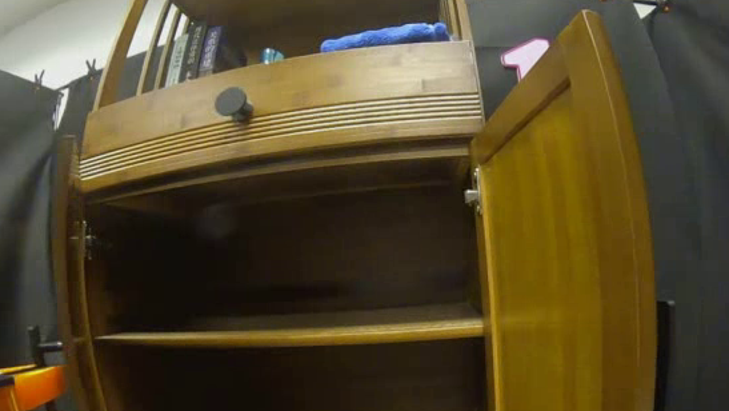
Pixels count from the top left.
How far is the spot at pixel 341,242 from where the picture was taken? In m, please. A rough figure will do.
Roughly 0.83 m.
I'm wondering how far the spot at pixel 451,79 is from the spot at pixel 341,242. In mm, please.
Roughly 455 mm.
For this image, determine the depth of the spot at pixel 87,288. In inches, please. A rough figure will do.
Roughly 20 in.
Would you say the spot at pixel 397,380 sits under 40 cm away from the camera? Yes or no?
No.
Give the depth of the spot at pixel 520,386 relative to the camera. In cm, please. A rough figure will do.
Roughly 33 cm.
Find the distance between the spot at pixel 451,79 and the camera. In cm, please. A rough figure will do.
Roughly 48 cm.
